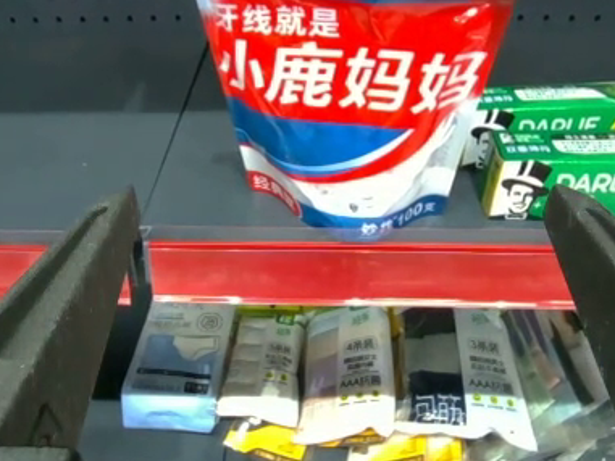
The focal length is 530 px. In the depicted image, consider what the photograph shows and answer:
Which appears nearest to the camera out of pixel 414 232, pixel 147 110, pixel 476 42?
pixel 476 42

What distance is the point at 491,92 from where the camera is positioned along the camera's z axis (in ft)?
1.141

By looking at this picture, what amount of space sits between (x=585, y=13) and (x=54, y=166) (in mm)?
497

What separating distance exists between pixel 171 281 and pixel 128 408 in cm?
42.7

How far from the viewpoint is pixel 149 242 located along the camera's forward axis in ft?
1.041

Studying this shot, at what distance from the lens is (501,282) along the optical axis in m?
0.323

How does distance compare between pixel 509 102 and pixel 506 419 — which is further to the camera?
pixel 506 419

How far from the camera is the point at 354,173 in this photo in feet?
0.932

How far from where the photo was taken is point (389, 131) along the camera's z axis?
0.267 metres

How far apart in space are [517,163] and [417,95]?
0.280 feet

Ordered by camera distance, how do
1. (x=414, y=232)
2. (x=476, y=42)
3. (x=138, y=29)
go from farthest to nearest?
(x=138, y=29), (x=414, y=232), (x=476, y=42)

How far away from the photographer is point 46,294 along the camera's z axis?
0.095 m

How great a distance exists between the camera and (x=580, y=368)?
70.8 cm

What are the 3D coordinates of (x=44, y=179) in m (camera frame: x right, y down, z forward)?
(-0.184, -0.036, 0.374)

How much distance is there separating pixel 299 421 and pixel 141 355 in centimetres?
22.6

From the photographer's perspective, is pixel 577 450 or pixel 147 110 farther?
pixel 577 450

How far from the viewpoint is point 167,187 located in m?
0.360

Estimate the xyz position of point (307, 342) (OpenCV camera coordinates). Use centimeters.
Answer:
(0.2, 15.2, 73.2)

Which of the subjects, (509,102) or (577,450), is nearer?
(509,102)

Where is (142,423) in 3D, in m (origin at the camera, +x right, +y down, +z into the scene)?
(-0.207, 0.244, 0.680)

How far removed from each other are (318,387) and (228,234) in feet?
1.340

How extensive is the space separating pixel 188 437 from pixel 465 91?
22.77 inches

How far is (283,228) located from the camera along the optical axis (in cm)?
32.2
